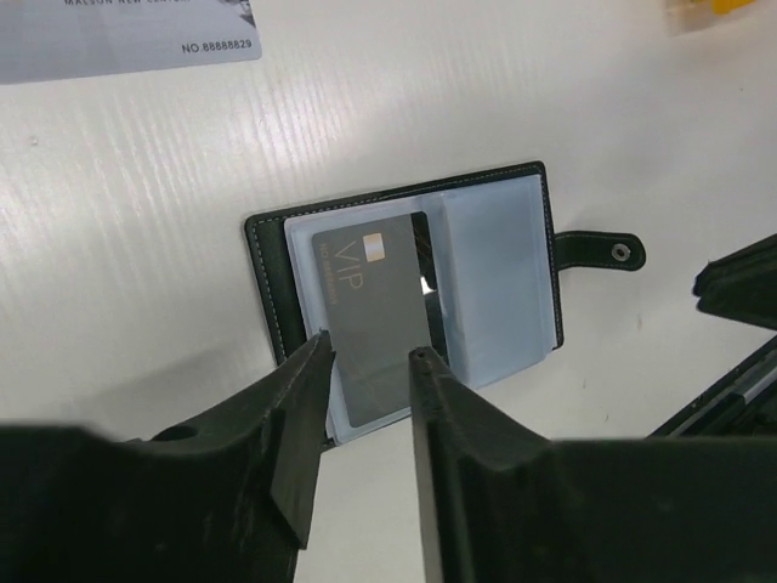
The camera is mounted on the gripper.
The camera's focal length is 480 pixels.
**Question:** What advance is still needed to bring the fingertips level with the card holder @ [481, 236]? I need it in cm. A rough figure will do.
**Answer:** 9

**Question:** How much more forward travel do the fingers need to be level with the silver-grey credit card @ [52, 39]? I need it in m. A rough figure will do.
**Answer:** 0.08

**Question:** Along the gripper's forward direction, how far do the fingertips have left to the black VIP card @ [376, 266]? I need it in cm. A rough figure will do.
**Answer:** 6

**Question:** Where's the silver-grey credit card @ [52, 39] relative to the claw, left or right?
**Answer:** left

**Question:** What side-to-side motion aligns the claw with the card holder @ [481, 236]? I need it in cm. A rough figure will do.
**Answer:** 5 right

